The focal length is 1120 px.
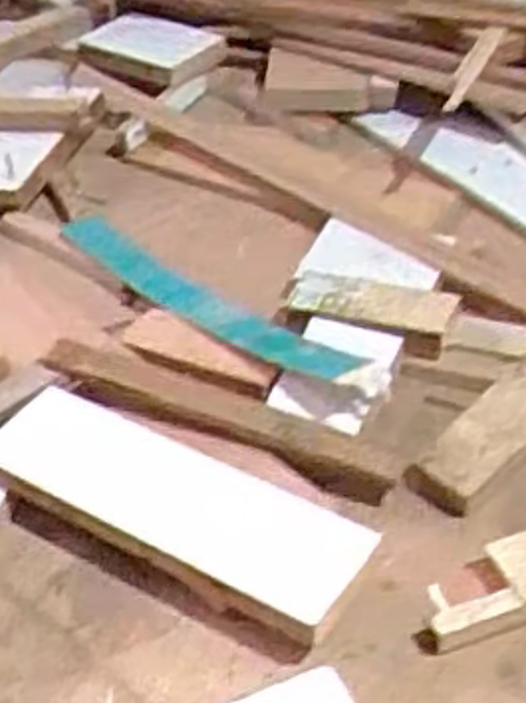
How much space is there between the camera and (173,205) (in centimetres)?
81.9

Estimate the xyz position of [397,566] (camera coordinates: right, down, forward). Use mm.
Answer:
(68, 109, 558)

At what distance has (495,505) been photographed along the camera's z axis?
0.58m

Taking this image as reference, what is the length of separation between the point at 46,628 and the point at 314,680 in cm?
14.2

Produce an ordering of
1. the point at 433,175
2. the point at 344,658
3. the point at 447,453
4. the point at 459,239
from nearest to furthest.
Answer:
the point at 344,658, the point at 447,453, the point at 459,239, the point at 433,175

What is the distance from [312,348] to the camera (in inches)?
24.88

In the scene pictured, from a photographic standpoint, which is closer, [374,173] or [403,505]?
[403,505]

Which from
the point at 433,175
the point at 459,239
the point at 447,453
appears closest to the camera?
the point at 447,453

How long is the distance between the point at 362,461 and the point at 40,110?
0.43 metres

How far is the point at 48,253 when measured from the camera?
2.553 feet

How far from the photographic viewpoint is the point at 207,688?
0.50m

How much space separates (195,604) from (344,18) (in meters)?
0.56

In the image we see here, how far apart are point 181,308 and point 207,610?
0.734 feet

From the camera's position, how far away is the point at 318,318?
665mm

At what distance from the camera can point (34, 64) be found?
0.93 metres

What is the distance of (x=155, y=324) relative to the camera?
69.1 cm

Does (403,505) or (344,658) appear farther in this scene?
(403,505)

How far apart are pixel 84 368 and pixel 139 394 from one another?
0.121ft

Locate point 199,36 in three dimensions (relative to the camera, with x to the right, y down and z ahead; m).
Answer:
(-0.051, -0.250, 0.931)

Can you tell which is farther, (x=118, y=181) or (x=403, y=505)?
(x=118, y=181)

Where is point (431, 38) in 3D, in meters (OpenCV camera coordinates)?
(0.132, -0.243, 0.911)

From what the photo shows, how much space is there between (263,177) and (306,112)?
82 millimetres

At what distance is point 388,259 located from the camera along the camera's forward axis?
0.71m
